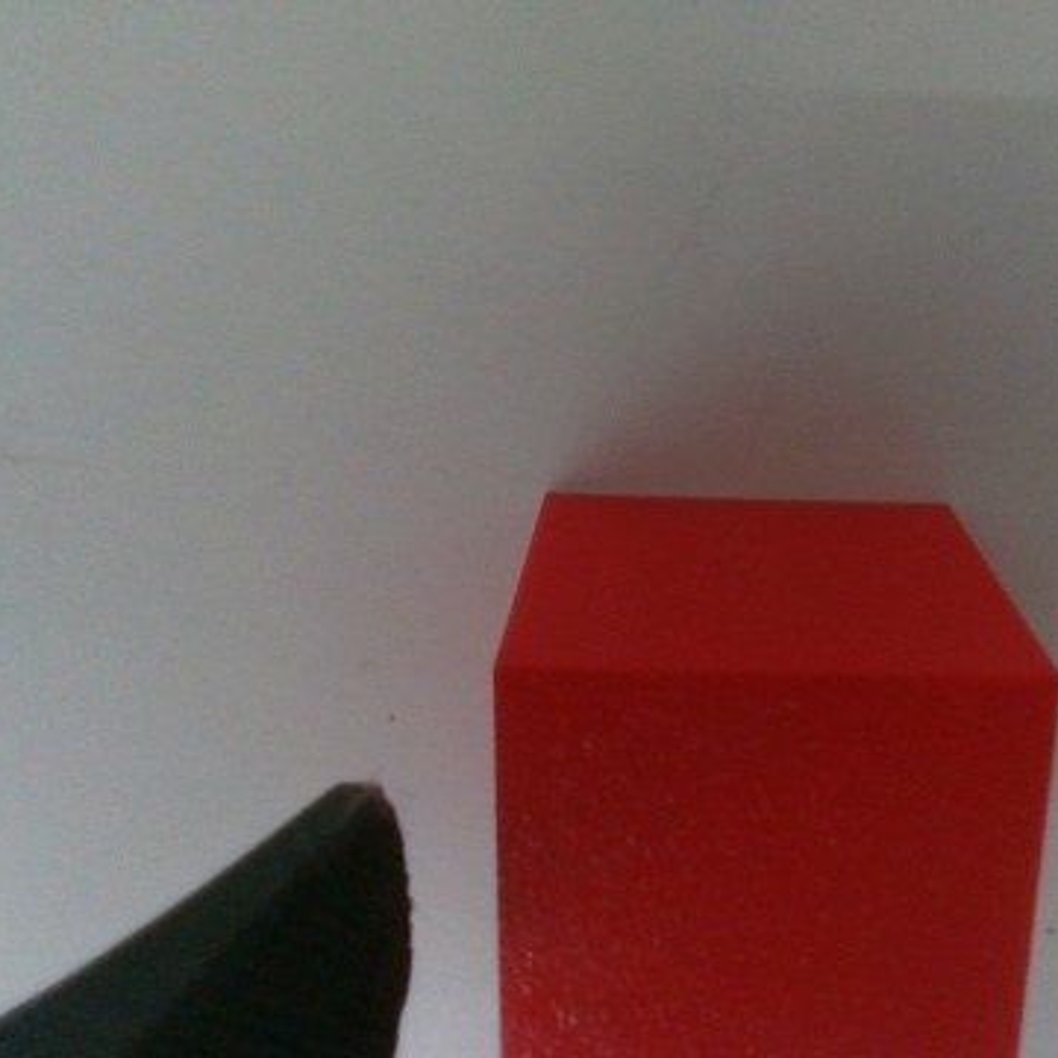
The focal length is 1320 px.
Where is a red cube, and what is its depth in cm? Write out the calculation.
Position in the image: (774, 794)
Endpoints: (498, 775), (1050, 775)
Span in pixels = 1050 − 498 = 552 px
Physical span ≈ 4.7 cm
Distance from the camera = focal length × physical span / span in pixels = 1320 × 4.7 / 552 = 11.2 cm
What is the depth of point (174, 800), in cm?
16.5
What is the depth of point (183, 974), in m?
0.083
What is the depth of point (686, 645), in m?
0.113
